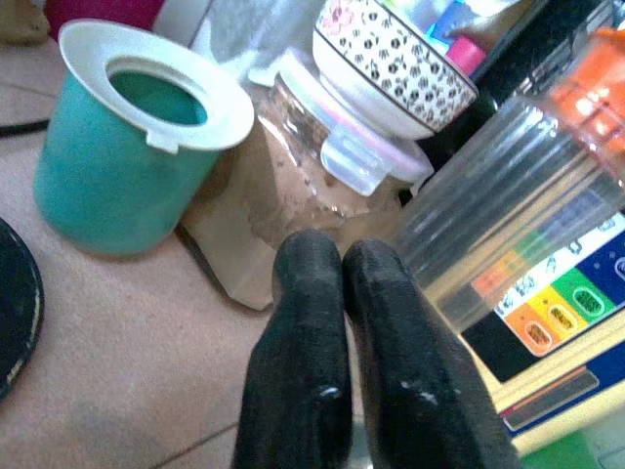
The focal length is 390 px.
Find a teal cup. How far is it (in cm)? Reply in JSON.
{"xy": [112, 171], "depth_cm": 18.2}
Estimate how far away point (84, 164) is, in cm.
18.3
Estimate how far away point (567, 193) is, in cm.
20.0
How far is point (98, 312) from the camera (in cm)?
19.6
